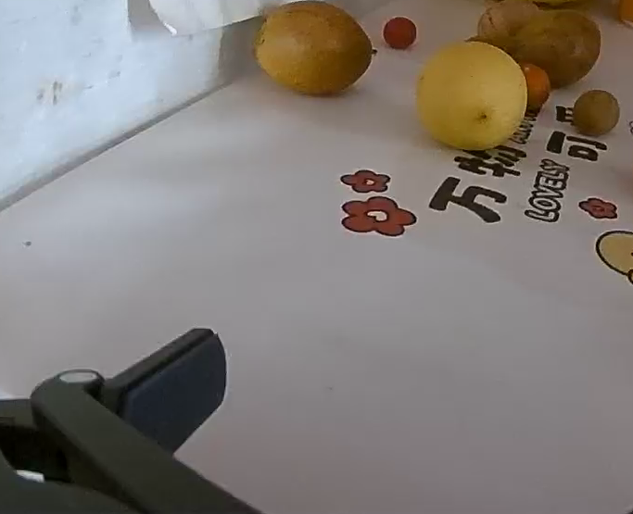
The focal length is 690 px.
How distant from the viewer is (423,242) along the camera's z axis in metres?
0.269

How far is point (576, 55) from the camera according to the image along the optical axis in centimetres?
41.0

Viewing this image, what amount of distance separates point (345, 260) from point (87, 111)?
143mm

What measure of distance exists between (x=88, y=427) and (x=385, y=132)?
28.9 centimetres

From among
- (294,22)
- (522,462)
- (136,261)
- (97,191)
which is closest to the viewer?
(522,462)

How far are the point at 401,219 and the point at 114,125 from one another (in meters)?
0.148

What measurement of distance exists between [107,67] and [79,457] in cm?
25.8

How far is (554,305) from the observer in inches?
9.39

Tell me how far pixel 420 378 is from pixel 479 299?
4.7 cm

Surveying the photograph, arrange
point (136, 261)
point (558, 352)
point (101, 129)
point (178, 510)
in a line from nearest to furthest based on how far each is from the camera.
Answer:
point (178, 510) → point (558, 352) → point (136, 261) → point (101, 129)

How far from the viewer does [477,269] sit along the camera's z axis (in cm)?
25.6

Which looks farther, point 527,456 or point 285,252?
point 285,252

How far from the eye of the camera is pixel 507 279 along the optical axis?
0.822ft

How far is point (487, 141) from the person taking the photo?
323mm

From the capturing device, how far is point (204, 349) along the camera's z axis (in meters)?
0.131

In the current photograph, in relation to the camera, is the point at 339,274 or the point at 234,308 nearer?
the point at 234,308

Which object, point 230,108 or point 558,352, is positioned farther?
point 230,108

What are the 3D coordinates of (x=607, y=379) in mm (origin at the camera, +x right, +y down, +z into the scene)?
(92, 42, 206)

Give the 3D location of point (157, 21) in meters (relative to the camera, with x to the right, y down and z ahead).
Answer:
(-0.083, -0.115, 0.325)

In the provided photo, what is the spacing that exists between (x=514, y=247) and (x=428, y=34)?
30.4 cm

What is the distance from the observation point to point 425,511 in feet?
0.546

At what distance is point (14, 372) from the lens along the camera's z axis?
19.3 centimetres

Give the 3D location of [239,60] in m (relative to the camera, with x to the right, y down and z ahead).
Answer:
(-0.049, -0.117, 0.404)
